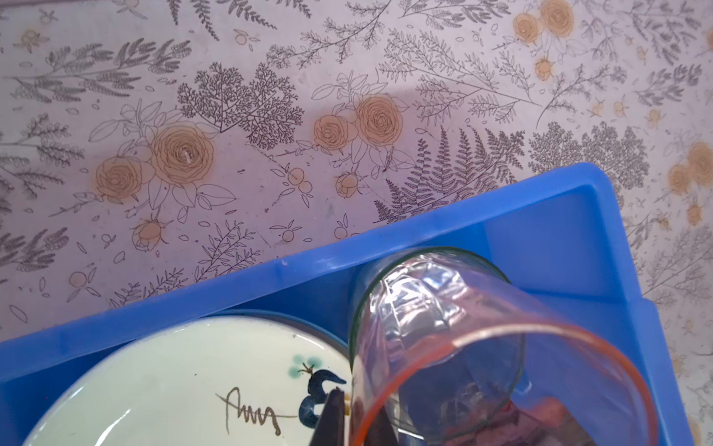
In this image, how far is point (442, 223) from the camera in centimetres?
13.8

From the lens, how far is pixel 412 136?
0.249 metres

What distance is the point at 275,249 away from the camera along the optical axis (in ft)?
0.704

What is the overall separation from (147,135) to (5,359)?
0.483 feet

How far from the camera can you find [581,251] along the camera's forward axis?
0.175 m

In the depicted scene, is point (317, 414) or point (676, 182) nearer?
point (317, 414)

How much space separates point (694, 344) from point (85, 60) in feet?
1.893

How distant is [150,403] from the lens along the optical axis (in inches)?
6.01

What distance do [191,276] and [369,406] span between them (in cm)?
17.2

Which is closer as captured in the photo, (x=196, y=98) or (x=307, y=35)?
(x=196, y=98)

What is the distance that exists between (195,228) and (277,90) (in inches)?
4.39

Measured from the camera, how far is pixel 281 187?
22.0 cm

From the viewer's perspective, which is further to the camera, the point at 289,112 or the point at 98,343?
the point at 289,112

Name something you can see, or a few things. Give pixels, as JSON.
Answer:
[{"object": "pink glass cup", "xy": [448, 325]}]

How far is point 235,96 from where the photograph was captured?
0.721 feet

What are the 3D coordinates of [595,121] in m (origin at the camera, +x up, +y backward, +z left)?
(0.093, -0.296, -0.235)

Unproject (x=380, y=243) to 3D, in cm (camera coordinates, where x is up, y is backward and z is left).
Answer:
(-0.9, -13.0, -1.1)

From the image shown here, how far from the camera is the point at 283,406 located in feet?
0.553
